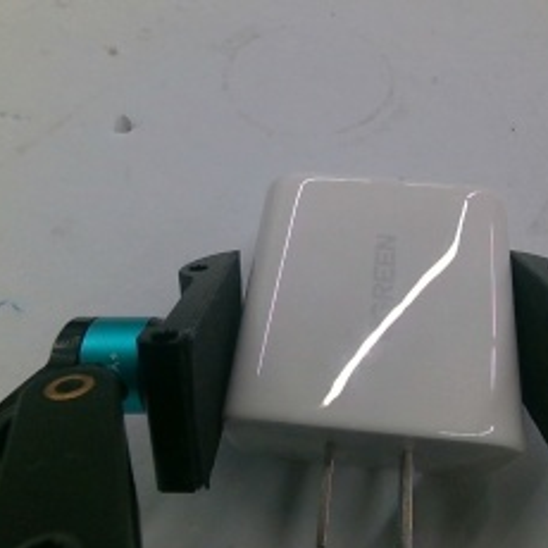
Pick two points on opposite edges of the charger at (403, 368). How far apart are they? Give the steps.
Actual size: about 4.3 cm
Endpoints: (236, 354), (519, 379)
Size in the image = sqrt((519 - 236)^2 + (379 - 354)^2) = 284 px
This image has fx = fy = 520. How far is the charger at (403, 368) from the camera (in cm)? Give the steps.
Depth = focal length * actual size / size in the image = 520 * 4.3 / 284 = 7.9 cm
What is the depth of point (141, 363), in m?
0.068
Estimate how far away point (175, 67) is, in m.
0.155
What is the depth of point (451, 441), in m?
0.073
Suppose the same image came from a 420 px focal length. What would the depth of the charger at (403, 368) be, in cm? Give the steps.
Depth = focal length * actual size / size in the image = 420 * 4.3 / 284 = 6.4 cm
